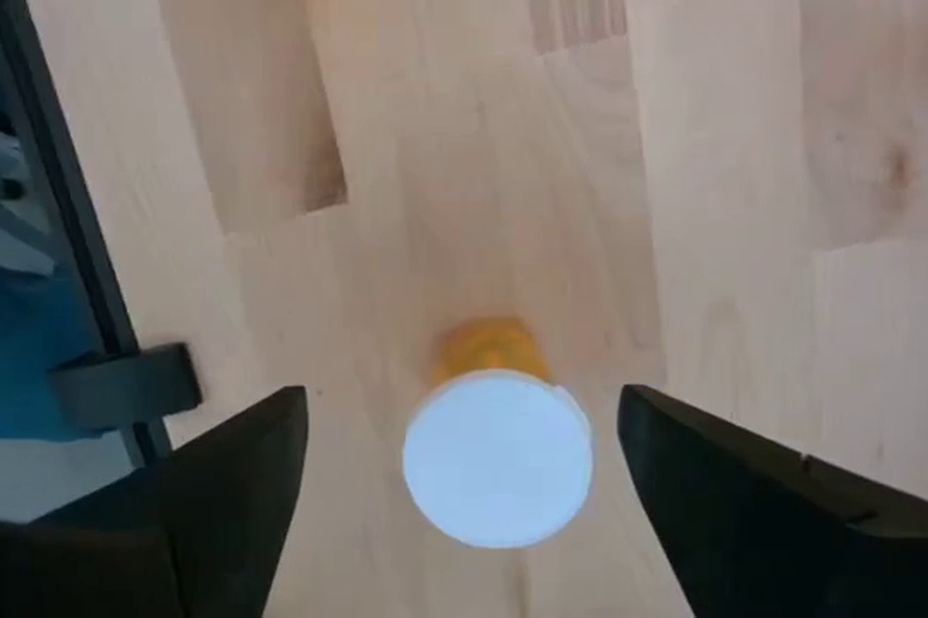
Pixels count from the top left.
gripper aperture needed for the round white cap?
approximately 4.5 centimeters
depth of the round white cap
approximately 13.2 centimeters
